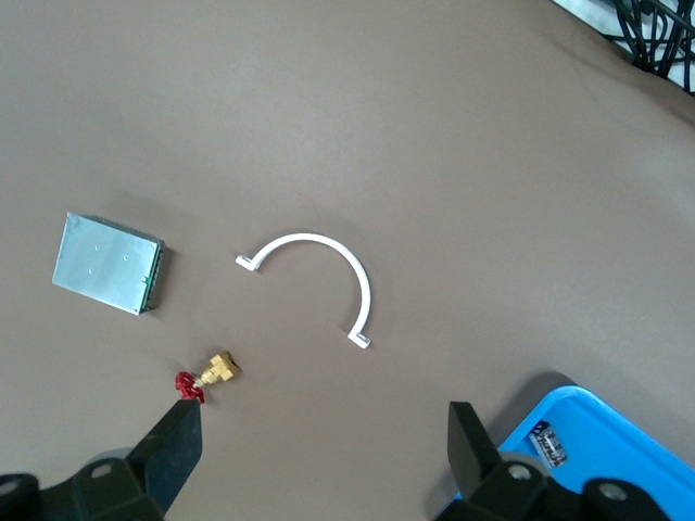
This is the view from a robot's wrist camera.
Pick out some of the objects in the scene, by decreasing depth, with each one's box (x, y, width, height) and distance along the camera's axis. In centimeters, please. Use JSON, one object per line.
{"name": "brass valve", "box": [198, 352, 43, 33], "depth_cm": 55.4}
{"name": "silver metal box", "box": [53, 213, 111, 102], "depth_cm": 54.4}
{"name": "blue plastic bin", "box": [500, 385, 195, 136], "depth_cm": 52.1}

